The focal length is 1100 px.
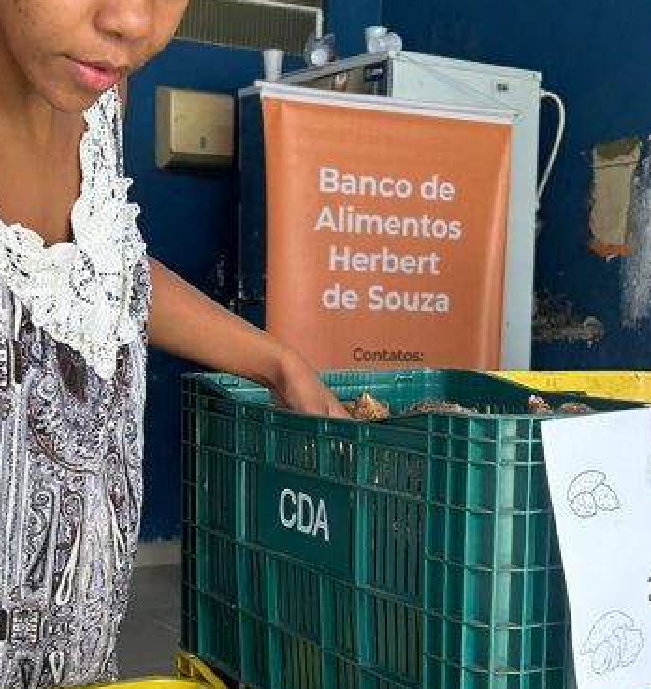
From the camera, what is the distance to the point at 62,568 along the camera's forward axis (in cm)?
111

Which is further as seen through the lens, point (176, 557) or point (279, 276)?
point (176, 557)

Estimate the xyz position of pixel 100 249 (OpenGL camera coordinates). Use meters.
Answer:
(-0.23, 0.10, -1.10)

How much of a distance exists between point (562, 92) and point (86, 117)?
9.79 feet

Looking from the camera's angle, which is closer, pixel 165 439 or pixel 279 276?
pixel 279 276

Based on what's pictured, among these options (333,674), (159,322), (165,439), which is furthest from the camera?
(165,439)

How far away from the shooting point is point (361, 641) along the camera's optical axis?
1010 mm

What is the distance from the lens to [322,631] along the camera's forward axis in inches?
41.8

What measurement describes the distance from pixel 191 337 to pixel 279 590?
32 cm

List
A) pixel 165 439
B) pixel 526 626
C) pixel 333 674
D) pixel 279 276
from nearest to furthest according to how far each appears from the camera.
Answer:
pixel 526 626
pixel 333 674
pixel 279 276
pixel 165 439

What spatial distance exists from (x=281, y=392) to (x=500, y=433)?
17.4 inches

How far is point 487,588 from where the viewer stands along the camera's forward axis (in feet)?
2.88

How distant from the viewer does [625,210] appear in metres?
3.72

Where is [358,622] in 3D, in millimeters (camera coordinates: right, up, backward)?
(28, -250, -1009)

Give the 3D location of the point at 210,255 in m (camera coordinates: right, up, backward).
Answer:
(-0.46, 0.35, -4.32)

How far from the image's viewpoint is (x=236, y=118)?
4.21 m

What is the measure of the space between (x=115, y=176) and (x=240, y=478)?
0.36m

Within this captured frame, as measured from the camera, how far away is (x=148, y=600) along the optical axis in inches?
151

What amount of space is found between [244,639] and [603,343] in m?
2.88

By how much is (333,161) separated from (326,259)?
0.90ft

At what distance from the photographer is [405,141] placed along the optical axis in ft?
10.5

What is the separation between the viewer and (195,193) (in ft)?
14.0

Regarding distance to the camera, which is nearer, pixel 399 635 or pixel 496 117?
pixel 399 635
